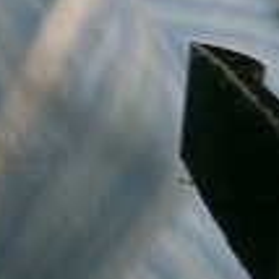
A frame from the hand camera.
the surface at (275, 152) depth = 3.3 inches.
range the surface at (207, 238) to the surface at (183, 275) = 0.6 inches.
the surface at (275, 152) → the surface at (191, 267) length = 3.9 inches.
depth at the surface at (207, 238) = 7.3 inches.
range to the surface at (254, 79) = 3.8 inches.
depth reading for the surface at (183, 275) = 6.9 inches.
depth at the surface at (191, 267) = 7.0 inches.
